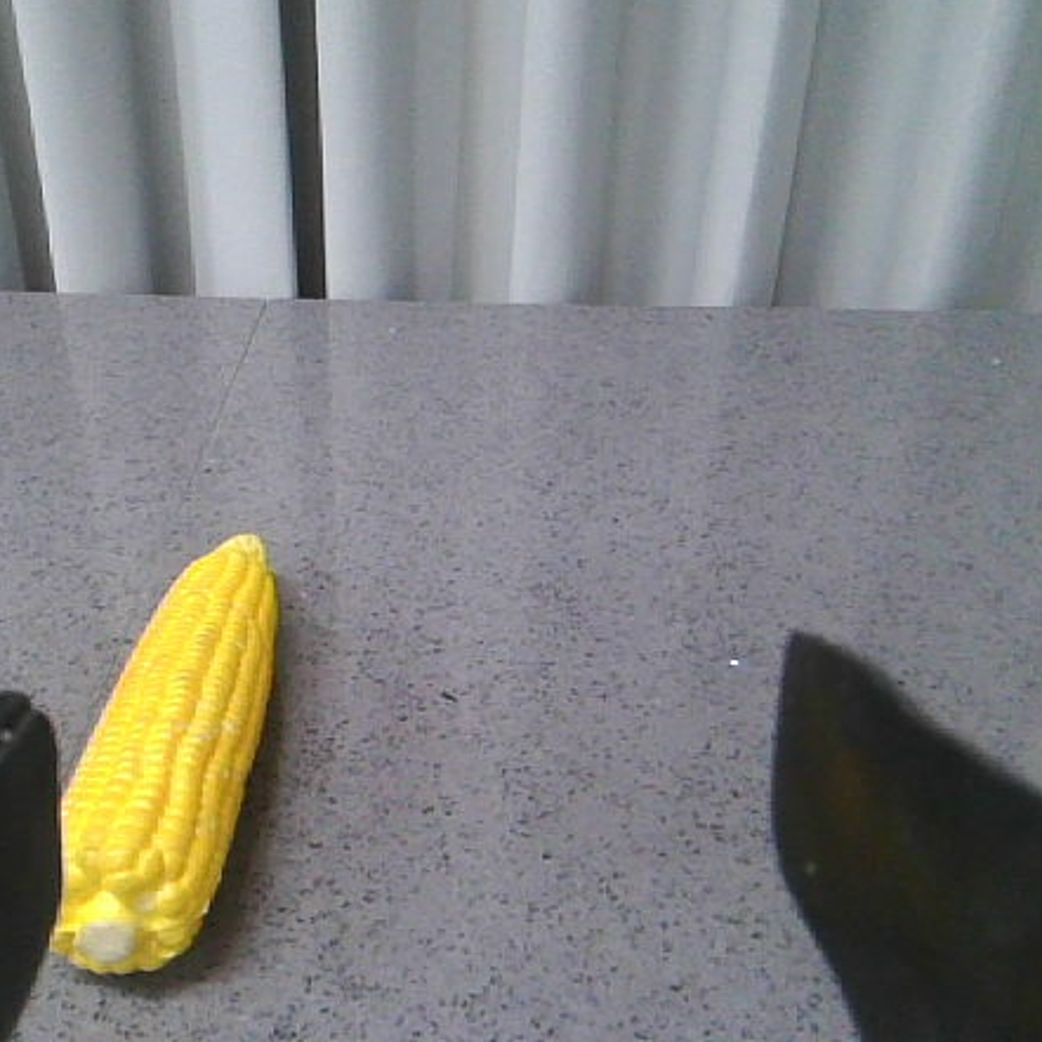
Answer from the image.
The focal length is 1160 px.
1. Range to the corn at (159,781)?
Roughly 311 millimetres.
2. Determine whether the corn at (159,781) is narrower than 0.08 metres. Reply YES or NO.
YES
